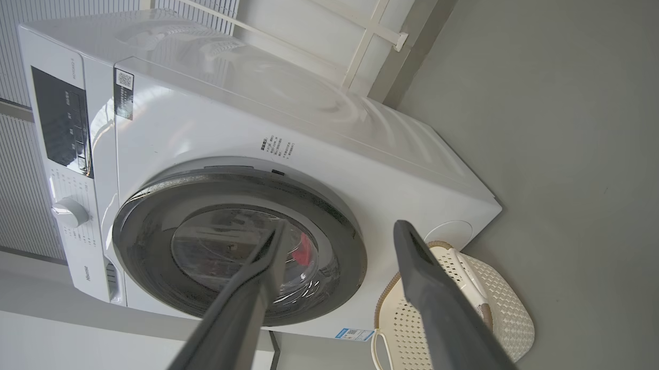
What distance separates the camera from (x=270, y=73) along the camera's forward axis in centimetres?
55.0

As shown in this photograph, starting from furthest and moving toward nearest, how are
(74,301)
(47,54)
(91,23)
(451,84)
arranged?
(74,301), (451,84), (91,23), (47,54)

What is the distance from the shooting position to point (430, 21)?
942 millimetres

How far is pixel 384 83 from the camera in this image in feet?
3.71

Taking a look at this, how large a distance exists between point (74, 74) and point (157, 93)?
114 mm

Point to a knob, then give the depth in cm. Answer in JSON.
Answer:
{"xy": [68, 212], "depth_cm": 45.1}

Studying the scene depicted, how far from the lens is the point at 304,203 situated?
1.345 feet

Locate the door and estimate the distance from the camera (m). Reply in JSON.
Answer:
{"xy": [347, 249], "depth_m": 0.474}

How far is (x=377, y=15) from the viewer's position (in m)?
1.00

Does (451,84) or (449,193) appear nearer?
(449,193)

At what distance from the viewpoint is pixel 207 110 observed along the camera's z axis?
365mm

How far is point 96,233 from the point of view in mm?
497

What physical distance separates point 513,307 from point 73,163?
73.2 cm

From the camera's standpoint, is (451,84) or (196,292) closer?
(196,292)

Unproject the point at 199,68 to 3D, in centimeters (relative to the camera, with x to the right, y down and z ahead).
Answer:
(-21.1, -19.1, 42.2)

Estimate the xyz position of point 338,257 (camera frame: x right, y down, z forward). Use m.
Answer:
(0.017, 0.138, 0.497)

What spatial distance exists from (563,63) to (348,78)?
2.559ft

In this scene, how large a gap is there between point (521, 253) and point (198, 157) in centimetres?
57.7

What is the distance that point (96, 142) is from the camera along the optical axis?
388 mm
